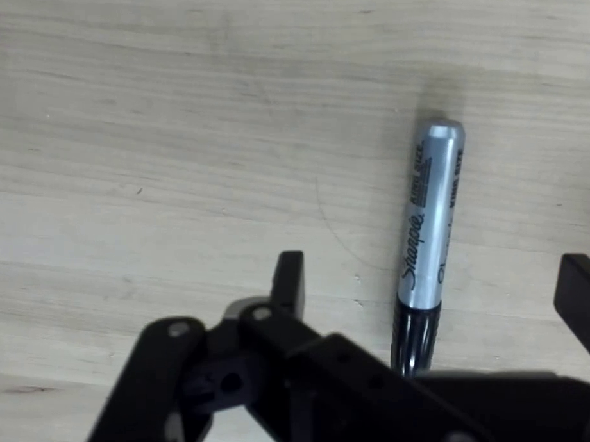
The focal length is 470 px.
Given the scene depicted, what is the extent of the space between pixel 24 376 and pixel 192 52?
23.4cm

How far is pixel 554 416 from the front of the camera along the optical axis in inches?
3.20

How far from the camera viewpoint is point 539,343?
0.830ft

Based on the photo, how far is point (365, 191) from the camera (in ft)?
0.75

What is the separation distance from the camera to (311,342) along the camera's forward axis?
0.10 meters

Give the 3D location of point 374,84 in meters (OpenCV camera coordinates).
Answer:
(0.035, -0.061, 0.206)

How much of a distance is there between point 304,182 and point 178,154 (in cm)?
6.2

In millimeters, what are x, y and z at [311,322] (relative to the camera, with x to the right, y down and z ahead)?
(10, 58, 267)

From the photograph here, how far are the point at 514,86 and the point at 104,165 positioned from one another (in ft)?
0.64

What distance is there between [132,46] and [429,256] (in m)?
0.16

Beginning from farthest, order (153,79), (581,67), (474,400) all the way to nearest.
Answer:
(153,79) → (581,67) → (474,400)

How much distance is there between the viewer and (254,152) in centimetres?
22.7

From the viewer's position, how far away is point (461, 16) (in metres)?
0.19

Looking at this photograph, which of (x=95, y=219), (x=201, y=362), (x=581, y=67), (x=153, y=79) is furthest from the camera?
(x=95, y=219)

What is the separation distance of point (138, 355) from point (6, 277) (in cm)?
21.9

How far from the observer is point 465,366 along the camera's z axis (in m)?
0.27

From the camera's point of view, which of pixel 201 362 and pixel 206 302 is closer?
pixel 201 362

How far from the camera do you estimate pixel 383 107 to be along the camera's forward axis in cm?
21.0

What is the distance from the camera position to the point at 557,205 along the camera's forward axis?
0.22 metres

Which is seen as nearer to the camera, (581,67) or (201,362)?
(201,362)

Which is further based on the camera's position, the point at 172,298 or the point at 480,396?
the point at 172,298

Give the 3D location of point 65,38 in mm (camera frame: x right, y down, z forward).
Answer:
(-99, -80, 217)

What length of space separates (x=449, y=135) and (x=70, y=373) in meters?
0.27
